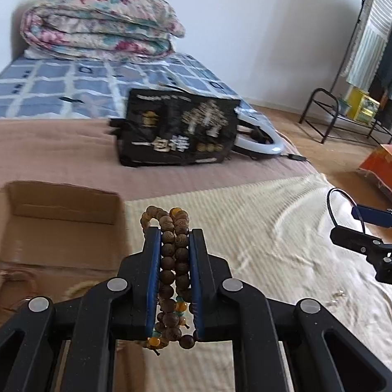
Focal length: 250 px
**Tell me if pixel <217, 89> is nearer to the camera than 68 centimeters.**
No.

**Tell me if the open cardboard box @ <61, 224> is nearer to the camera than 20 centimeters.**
No.

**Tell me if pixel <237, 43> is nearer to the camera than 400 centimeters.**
Yes.

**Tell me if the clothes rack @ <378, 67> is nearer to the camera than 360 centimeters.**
Yes.

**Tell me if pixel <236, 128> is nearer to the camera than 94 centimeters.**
Yes.

